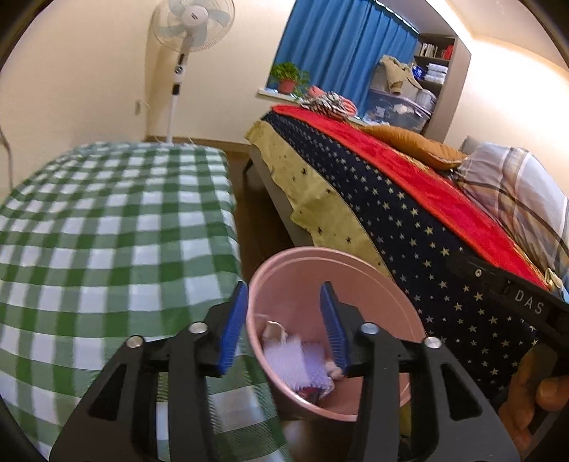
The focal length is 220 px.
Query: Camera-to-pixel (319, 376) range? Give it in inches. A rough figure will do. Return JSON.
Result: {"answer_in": 12}
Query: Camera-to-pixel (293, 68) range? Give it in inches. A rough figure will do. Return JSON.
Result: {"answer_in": 56}
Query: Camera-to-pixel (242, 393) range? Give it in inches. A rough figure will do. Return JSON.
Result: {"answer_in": 5}
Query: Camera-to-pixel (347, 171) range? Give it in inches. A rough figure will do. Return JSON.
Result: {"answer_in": 17}
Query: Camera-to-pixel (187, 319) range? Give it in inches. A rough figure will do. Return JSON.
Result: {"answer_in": 7}
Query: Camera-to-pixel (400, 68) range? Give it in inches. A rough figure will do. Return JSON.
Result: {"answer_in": 66}
